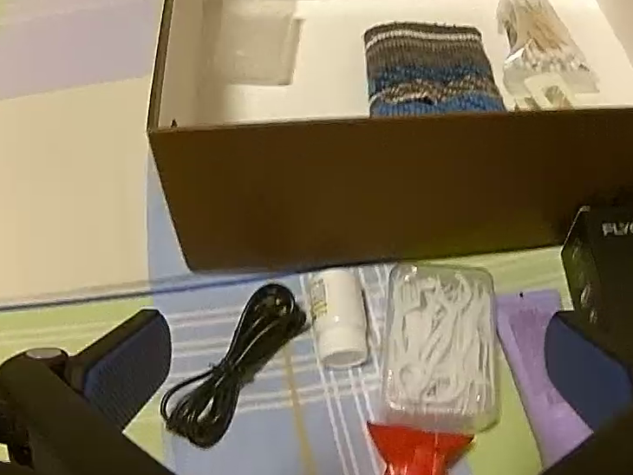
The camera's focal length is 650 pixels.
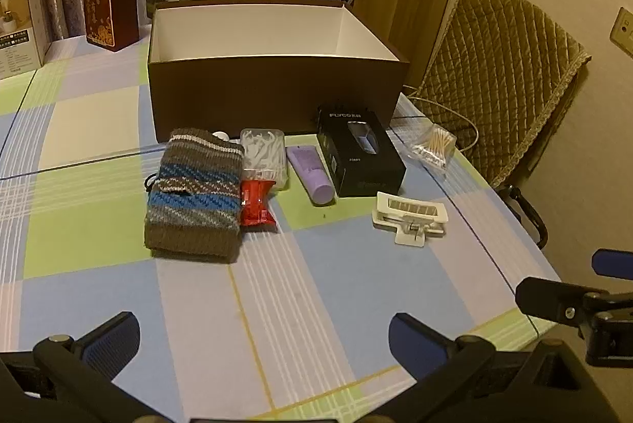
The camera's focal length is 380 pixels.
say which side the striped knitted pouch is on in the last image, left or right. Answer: left
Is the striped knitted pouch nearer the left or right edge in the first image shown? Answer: right
